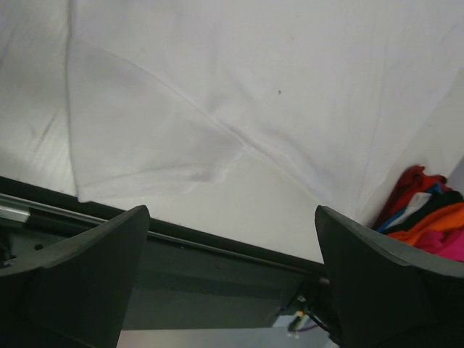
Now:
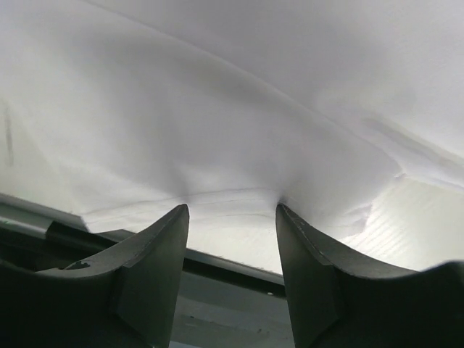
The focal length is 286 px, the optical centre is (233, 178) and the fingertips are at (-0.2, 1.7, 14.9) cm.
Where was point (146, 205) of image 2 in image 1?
[125, 177]
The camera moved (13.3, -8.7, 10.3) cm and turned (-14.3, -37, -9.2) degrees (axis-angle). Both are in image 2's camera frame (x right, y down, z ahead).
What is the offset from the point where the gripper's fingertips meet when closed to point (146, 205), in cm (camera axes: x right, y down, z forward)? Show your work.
Same point in image 1: (125, 177)
Lens distortion: small
Corrected for the turn = (125, 177) rotated by (14.3, 37, 9.2) degrees = (324, 100)
Disparity in x = 324 - 146 = 178 px
Pixels from centre = 324 - 233 = 91 px
Depth = (focal length * move right - pixels from centre * move ahead) / disparity = (286 * 13.3 - 91 * 10.3) / 178 = (3803.8 - 937.3) / 178 = 2866.5 / 178 = 16.1 cm
Right of the camera = (x - centre x) * depth / focal length = (146 - 233) * 16.1 / 286 = -4.9 cm
Down from the camera = (y - centre y) * depth / focal length = (205 - 178) * 16.1 / 286 = 1.5 cm
Offset = (right, down, depth) - fingertips = (-4.9, 1.5, 16.1) - (-0.2, 1.7, 14.9) = (-4.7, -0.2, 1.2) cm
Between the fingers? maybe
